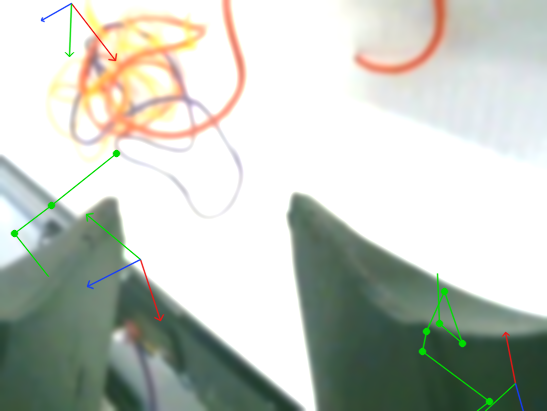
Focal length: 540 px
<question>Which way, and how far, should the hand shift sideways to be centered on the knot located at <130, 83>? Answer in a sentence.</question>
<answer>The horizontal offset in the image from the tool tip to the knot located at <130, 83> is 38 millimeters left.</answer>
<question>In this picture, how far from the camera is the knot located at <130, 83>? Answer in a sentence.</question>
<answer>Seen from the camera, the knot located at <130, 83> lies at a depth of 264 millimeters.</answer>
